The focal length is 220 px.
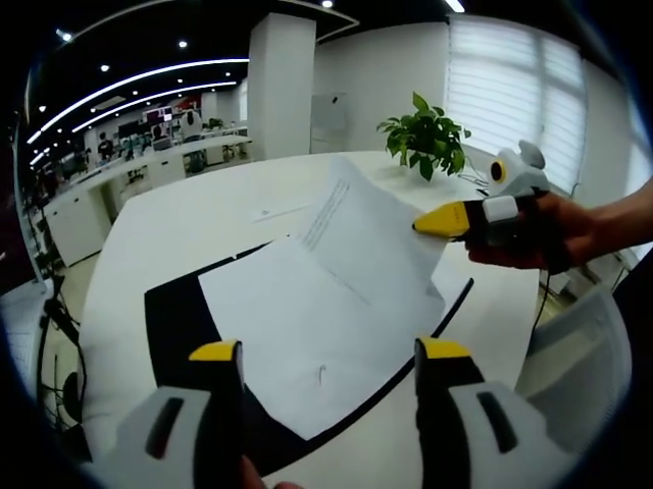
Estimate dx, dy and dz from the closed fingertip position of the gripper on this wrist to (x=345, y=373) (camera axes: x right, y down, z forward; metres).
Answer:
(0.014, 0.079, 0.084)

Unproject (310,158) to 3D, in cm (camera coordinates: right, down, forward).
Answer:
(-9.6, -45.2, 106.4)

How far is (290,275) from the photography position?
32.4 centimetres

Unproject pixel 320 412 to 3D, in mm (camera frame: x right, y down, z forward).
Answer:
(-8, 163, 162)

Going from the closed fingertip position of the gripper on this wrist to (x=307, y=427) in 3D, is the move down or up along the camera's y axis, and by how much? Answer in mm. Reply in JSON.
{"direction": "down", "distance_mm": 114}

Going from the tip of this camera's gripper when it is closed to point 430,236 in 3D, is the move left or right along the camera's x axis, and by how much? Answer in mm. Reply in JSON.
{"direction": "right", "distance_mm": 85}

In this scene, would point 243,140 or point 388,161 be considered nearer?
point 388,161

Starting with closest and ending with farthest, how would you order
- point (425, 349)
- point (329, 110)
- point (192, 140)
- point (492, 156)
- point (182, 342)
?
point (425, 349)
point (182, 342)
point (492, 156)
point (329, 110)
point (192, 140)

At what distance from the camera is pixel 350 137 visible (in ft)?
9.872

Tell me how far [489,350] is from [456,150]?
806mm

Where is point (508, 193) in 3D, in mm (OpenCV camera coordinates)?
(195, -56, 168)

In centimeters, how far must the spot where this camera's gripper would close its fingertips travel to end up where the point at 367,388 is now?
11.9

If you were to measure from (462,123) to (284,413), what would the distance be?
267.3 cm

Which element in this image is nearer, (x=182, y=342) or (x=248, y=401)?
(x=248, y=401)

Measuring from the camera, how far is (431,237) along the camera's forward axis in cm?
17.5

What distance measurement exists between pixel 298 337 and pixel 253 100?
3.101 m

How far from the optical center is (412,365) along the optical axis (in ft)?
0.686

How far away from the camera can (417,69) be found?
5.956 ft

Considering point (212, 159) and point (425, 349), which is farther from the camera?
point (212, 159)

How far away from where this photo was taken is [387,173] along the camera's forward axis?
89.3 cm

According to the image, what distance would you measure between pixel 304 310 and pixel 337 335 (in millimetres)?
57

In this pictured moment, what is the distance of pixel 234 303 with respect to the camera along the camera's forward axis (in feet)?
0.898

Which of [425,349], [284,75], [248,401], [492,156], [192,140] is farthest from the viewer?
[192,140]

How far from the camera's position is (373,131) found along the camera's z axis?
2668 mm

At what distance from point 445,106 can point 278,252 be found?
8.441 ft

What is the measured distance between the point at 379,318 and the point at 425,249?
0.411 ft

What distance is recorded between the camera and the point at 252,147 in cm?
273.0
